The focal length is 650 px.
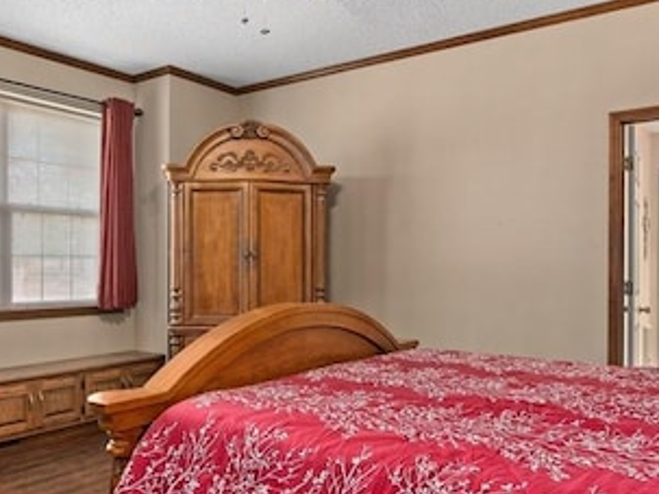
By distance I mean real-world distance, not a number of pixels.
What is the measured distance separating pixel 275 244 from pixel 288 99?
4.84 ft

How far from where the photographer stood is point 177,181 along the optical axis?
4.51 meters

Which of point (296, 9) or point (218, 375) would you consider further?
point (296, 9)

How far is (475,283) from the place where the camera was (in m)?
4.49

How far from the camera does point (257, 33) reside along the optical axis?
14.4 feet

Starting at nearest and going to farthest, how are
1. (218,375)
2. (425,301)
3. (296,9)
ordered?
(218,375)
(296,9)
(425,301)

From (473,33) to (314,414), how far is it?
134 inches

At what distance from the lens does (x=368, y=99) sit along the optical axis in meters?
4.97

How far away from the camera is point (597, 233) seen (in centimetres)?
408

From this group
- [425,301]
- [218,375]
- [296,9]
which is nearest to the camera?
[218,375]

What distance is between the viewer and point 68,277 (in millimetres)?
4722

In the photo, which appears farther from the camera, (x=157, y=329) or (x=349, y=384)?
(x=157, y=329)

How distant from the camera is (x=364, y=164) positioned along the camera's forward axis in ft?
16.3

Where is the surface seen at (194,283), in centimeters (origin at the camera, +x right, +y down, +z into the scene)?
(-96, 26, 449)

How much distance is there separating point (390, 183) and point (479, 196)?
67 centimetres

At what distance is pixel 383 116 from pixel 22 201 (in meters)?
2.67

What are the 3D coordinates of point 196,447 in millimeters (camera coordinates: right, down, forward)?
(-382, 572, 1798)

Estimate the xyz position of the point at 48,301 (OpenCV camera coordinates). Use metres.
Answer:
(-2.08, 0.40, 4.58)

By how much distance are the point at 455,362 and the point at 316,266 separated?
1876 millimetres

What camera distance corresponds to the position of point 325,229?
4808 millimetres

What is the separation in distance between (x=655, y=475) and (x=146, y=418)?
4.43ft

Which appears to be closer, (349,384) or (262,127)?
(349,384)

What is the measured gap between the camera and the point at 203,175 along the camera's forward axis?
177 inches
